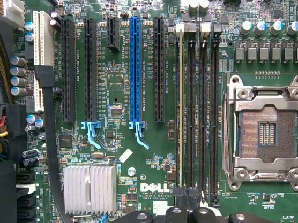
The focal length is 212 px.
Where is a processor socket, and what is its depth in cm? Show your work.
Location: (266, 131)
Edge pixels: (268, 86), (268, 181)
Span in the image = 181 − 86 = 95 px
Actual span ≈ 8.3 cm
Distance = focal length × actual span / span in the image = 212 × 8.3 / 95 = 18.5 cm
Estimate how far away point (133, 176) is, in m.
0.19
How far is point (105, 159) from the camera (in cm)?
19.3
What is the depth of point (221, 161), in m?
0.19
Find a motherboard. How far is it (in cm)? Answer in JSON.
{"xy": [160, 168], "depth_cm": 19.1}
